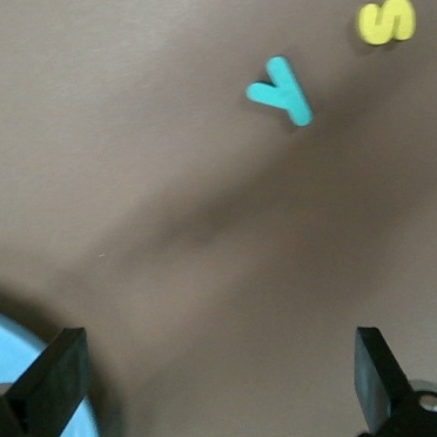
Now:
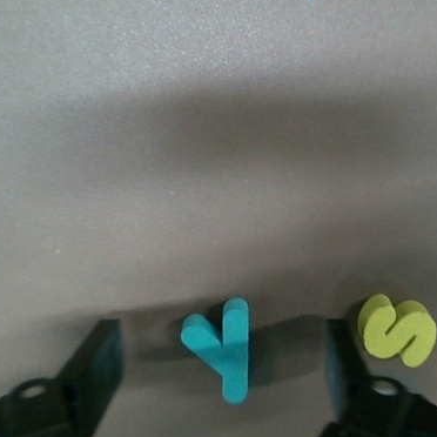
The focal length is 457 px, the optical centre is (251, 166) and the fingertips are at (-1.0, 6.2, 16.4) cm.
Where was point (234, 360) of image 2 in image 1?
[290, 94]
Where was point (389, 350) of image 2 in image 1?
[384, 36]
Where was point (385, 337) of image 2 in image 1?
[378, 27]
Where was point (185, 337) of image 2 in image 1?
[251, 95]
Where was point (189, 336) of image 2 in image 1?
[253, 93]
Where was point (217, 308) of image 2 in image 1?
[263, 70]
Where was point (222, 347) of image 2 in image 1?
[278, 89]
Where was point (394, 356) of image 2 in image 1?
[389, 39]
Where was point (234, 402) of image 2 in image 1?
[303, 124]
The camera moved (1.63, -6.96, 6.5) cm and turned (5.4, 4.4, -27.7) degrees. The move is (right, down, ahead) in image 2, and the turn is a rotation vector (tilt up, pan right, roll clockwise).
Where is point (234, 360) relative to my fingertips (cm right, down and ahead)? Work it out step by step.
Same point in image 1: (290, 94)
Lens distortion: small
Corrected for the turn = (290, 94) rotated by (-5.4, -4.4, 27.7) degrees = (274, 154)
Shift in y = 154 - 360 = -206 px
Pixels from centre = 154 - 166 = -12 px
Depth = (focal length · move down - pixels from centre · move ahead) / shift = (457 · (-6.96) - (-12) · 6.5) / (-206) = (-3180.72 - (-78)) / (-206) = -3102.72 / (-206) = 15.1 cm
Right of the camera = (x - centre x) · depth / focal length = (234 - 251) · 15.1 / 457 = -0.6 cm
Down from the camera = (y - centre y) · depth / focal length = (360 - 166) · 15.1 / 457 = 6.4 cm
From the fingertips = (right, down, depth) - fingertips = (-0.6, 6.4, 15.1) - (-1.0, 6.2, 16.4) = (0.4, 0.2, -1.3) cm
Between the fingers? yes
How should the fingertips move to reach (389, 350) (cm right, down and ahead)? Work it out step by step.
Same point in image 1: (384, 36)
Lens distortion: small
Corrected for the turn = (384, 36) rotated by (-5.4, -4.4, 27.7) degrees = (379, 147)
Shift in y = 147 - 350 = -203 px
Pixels from centre = 147 - 166 = -19 px
Depth = (focal length · move down - pixels from centre · move ahead) / shift = (457 · (-6.96) - (-19) · 6.5) / (-203) = (-3180.72 - (-123.5)) / (-203) = -3057.22 / (-203) = 15.1 cm
Right of the camera = (x - centre x) · depth / focal length = (389 - 251) · 15.1 / 457 = 4.6 cm
Down from the camera = (y - centre y) · depth / focal length = (350 - 166) · 15.1 / 457 = 6.1 cm
From the fingertips = (right, down, depth) - fingertips = (4.6, 6.1, 15.1) - (-1.0, 6.2, 16.4) = (5.6, -0.1, -1.3) cm
Between the fingers? no
